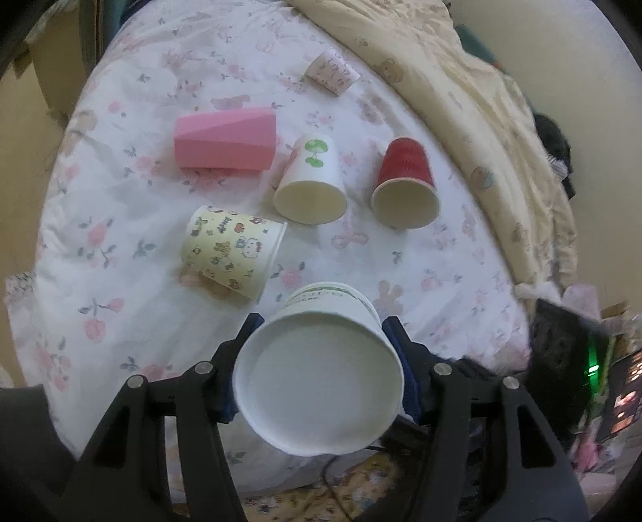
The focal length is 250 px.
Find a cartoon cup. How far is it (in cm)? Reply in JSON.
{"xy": [230, 247], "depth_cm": 16.3}
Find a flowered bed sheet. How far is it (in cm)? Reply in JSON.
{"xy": [121, 314], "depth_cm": 14.8}
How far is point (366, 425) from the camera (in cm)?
6.3
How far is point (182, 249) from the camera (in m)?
0.162
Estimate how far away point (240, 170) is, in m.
0.238
